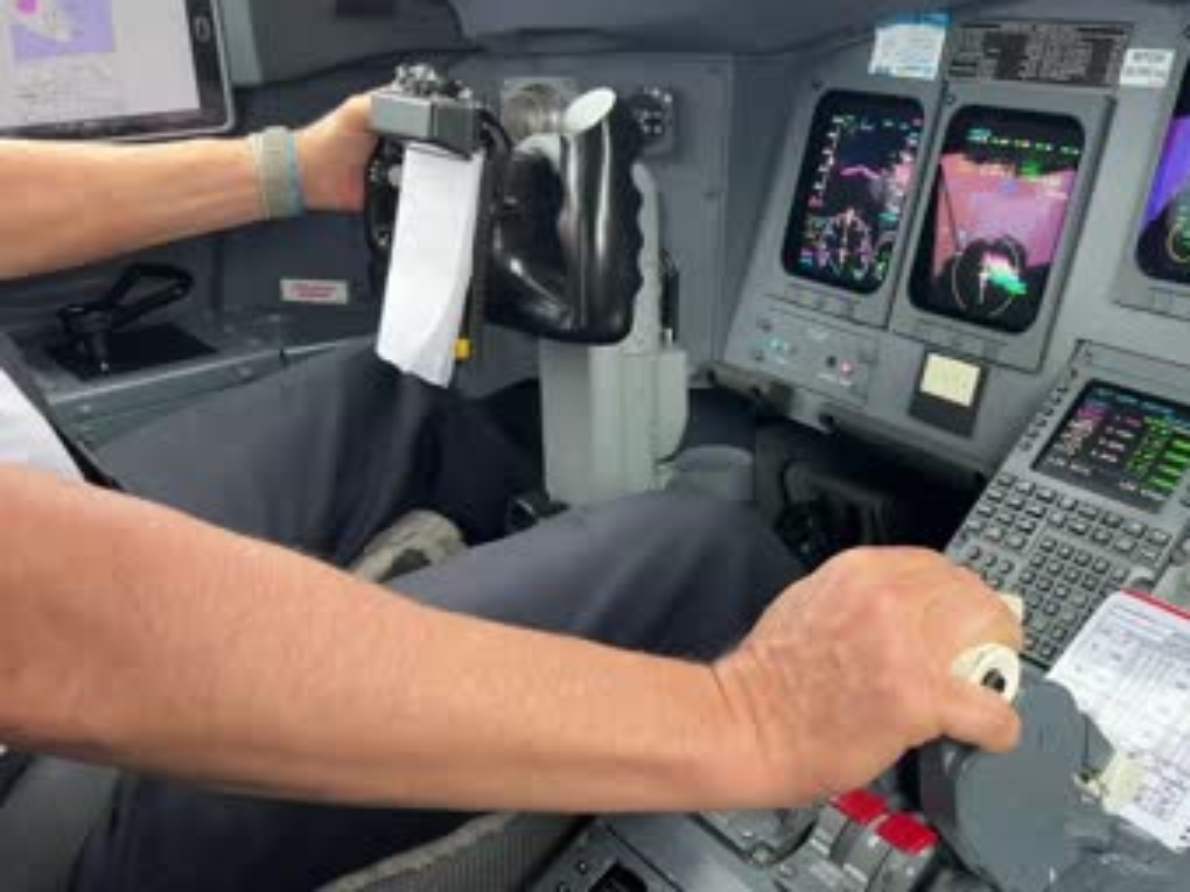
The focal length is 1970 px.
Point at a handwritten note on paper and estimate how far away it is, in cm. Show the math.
Location: (432, 264)
Edge pixels: (414, 372), (446, 152)
Size in the image = √((446 - 414)² + (372 - 152)²) = 222 px
Real size ≈ 13.4 cm
Distance = focal length × real size / size in the image = 1970 × 13.4 / 222 = 118.9 cm
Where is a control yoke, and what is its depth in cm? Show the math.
Location: (526, 204)
Edge pixels: (379, 92), (635, 295)
Size in the image = √((635 - 379)² + (295 - 92)²) = 327 px
Real size ≈ 20.6 cm
Distance = focal length × real size / size in the image = 1970 × 20.6 / 327 = 124.1 cm
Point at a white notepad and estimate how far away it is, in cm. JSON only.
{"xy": [1177, 708], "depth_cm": 107.5}
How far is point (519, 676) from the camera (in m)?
0.790
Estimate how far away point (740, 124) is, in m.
1.600
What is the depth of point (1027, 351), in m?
1.391
